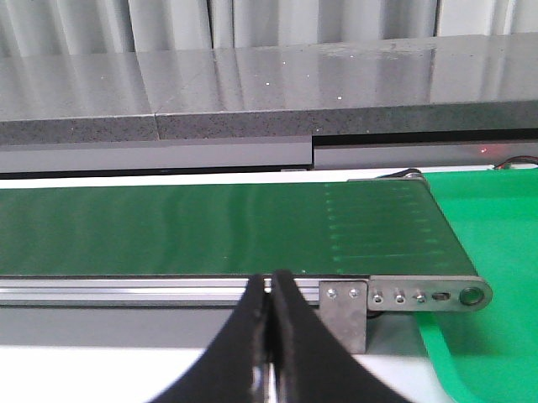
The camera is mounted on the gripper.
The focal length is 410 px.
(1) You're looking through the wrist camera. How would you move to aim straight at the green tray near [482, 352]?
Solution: right by 15.5 cm, down by 14.7 cm
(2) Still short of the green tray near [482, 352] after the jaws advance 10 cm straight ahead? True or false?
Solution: true
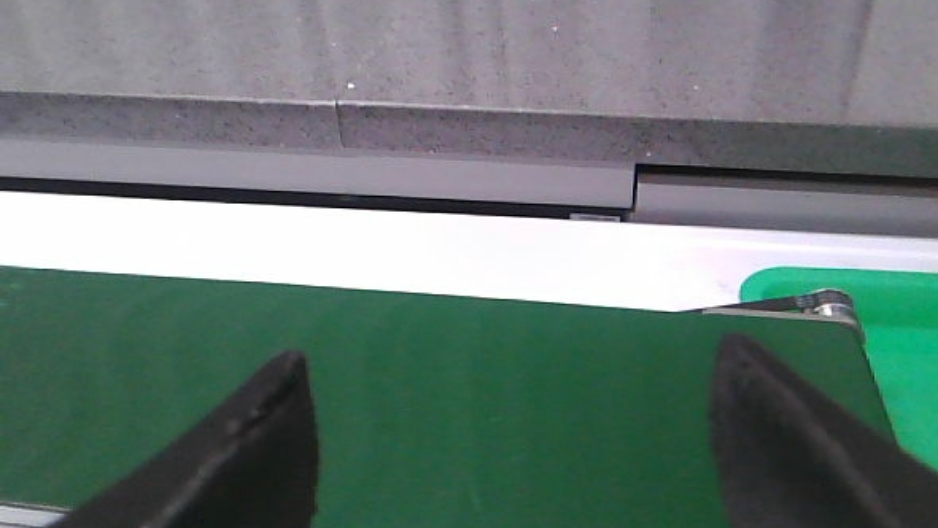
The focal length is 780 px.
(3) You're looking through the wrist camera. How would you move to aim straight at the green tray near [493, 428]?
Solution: left by 0.9 cm, down by 15.2 cm
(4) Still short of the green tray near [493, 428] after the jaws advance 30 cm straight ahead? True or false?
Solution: false
